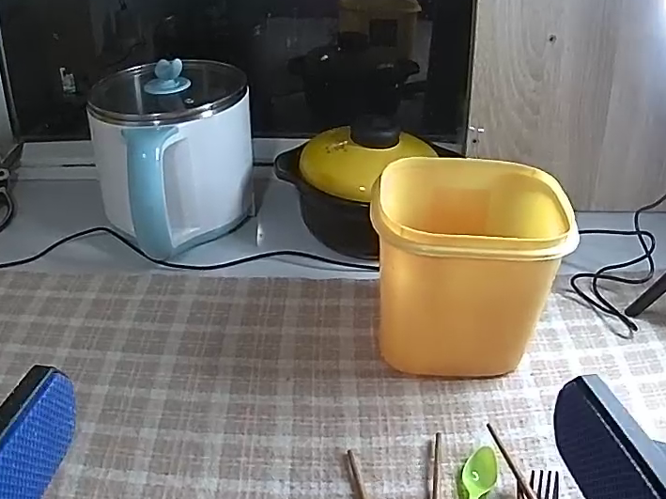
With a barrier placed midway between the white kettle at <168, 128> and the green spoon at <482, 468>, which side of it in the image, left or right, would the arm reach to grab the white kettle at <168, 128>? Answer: Left
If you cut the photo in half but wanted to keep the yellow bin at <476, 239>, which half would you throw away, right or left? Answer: Left
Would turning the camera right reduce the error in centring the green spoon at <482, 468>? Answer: Yes
